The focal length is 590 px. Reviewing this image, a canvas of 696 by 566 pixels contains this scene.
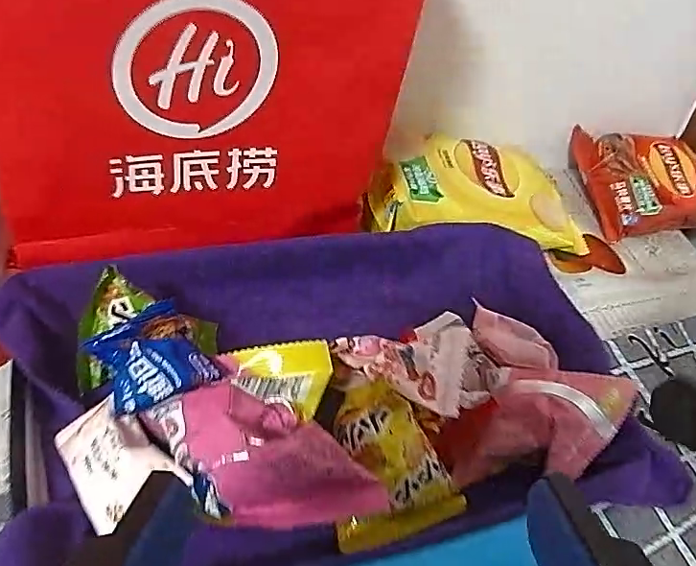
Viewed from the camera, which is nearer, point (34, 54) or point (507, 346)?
point (34, 54)

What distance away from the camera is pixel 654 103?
56.5cm

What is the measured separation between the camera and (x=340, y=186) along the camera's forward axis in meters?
0.36

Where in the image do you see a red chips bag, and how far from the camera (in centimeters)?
(648, 187), 52.0 centimeters

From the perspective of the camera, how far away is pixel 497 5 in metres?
0.42

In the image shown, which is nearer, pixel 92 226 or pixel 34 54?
pixel 34 54

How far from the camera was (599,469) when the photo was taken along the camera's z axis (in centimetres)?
28.9

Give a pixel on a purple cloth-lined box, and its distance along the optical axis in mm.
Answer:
(438, 274), 403 mm

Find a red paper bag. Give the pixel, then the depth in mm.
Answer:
(197,48), 269 mm

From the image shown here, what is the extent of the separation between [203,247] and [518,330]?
19.7 centimetres

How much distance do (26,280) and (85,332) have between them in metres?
0.06

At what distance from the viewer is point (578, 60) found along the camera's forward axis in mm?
490

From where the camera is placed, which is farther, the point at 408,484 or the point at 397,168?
the point at 397,168

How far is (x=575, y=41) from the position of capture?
47.3 cm

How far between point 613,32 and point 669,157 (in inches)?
6.27

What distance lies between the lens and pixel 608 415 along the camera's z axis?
0.942 ft

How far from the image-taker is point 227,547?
25.3 centimetres

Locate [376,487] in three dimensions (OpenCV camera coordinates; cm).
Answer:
(1.2, 8.9, 24.5)

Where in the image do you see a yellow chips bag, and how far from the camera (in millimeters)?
(484, 192), 448 millimeters

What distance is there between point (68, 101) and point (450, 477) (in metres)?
0.28

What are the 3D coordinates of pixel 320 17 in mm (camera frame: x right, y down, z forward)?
(-14, -133, 275)
